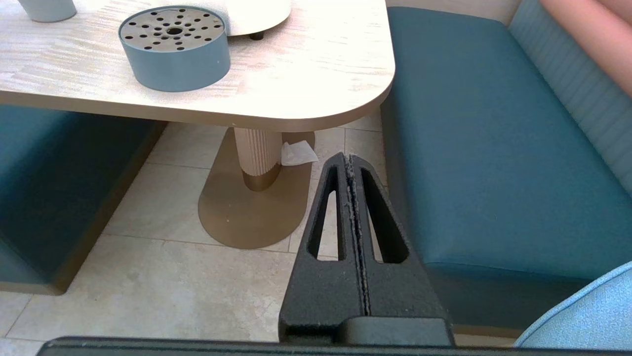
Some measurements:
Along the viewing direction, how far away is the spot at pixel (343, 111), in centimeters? 36.8
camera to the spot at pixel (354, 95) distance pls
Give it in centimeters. 39.0
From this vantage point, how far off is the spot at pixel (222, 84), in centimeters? 39.0
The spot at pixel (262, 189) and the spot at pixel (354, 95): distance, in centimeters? 82.7
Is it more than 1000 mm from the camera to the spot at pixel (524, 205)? no
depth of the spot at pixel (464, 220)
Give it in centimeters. 63.3
